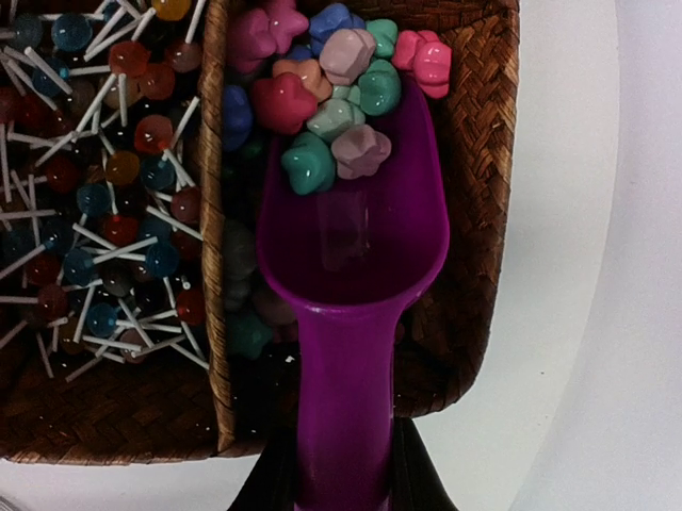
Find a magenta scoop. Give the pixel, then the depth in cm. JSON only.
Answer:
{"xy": [357, 245], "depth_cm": 12.1}

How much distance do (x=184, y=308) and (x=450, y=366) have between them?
0.11 meters

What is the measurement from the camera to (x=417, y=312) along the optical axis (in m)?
0.16

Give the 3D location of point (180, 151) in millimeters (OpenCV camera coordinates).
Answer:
(-61, -42, 134)

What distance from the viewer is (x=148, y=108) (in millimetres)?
120

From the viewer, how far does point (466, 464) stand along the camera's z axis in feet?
0.92

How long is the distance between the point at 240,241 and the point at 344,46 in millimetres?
80

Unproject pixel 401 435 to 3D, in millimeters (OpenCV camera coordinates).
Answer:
(17, 45, 83)

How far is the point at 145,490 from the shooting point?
0.18 meters

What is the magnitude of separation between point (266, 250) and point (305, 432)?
5.0cm

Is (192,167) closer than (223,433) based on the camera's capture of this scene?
No

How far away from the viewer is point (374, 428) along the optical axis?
0.07 metres

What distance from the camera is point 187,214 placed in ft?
0.45

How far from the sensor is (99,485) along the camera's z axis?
16.9 centimetres

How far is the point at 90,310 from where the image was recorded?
4.93 inches

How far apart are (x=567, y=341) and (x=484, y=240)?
0.804ft

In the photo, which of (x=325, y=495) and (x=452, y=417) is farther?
(x=452, y=417)

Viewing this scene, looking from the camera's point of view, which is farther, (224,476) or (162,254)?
(224,476)
